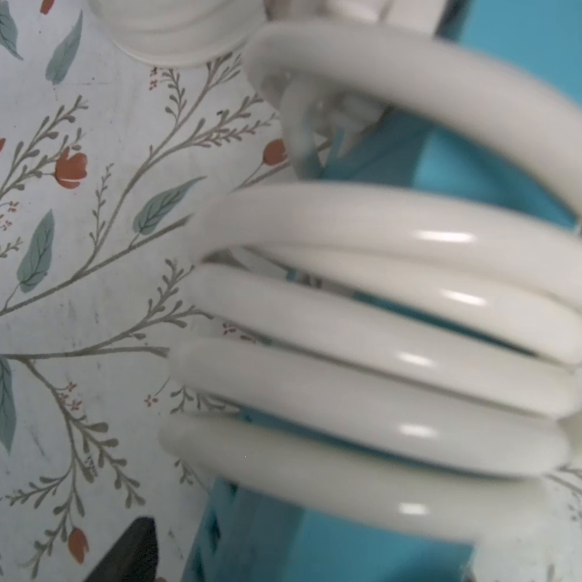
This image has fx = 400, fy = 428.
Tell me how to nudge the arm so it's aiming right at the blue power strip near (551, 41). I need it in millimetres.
38 to the right, 95 up
